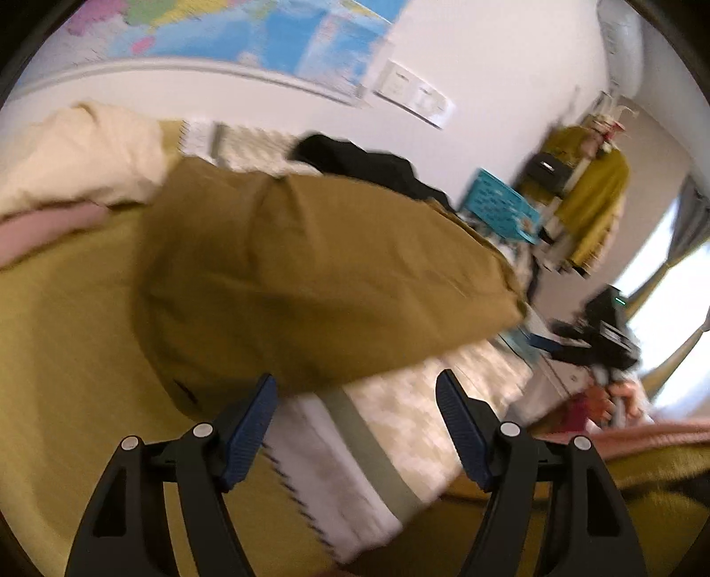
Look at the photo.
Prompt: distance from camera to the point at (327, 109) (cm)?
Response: 42.7

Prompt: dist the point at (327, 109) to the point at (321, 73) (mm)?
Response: 81

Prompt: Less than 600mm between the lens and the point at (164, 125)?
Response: yes

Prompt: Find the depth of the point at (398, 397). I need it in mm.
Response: 183

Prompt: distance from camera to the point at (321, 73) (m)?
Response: 0.354

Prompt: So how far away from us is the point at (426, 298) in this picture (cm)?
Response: 20.8

